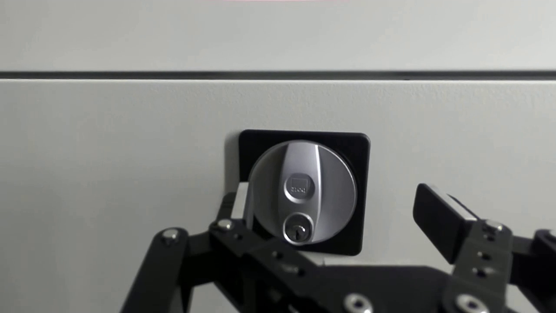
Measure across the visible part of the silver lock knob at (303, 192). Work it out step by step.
Actual size: about 7.9 cm
Endpoints: (253, 167), (351, 216)
Size in the image = sqrt((351 - 253)^2 + (216 - 167)^2) = 110 px
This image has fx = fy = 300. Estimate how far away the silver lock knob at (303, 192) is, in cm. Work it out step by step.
Depth = focal length * actual size / size in the image = 300 * 7.9 / 110 = 21.5 cm
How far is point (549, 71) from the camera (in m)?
0.19
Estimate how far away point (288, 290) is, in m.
0.08
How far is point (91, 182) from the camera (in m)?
0.25
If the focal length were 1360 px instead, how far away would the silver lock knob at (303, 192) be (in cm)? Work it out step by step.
Depth = focal length * actual size / size in the image = 1360 * 7.9 / 110 = 97.7 cm
